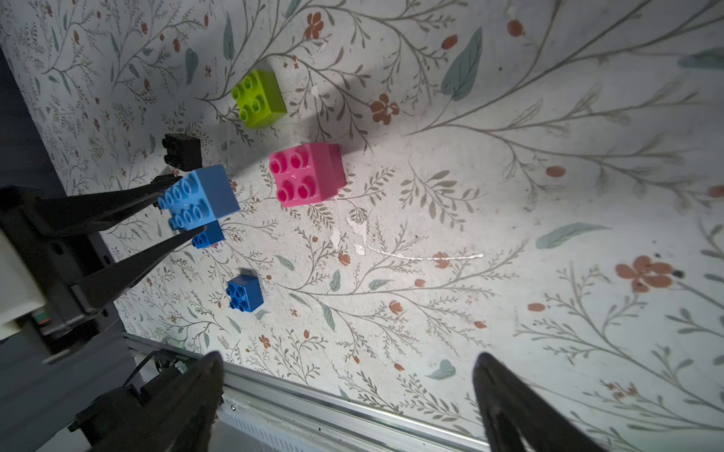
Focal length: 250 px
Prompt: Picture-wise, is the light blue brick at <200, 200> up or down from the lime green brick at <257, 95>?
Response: down

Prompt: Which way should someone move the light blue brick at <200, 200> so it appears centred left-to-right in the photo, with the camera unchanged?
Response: right

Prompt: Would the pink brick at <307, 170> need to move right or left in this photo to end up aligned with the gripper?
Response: right

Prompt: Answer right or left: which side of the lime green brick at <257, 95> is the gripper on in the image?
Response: right

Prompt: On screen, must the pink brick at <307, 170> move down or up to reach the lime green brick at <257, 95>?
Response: up

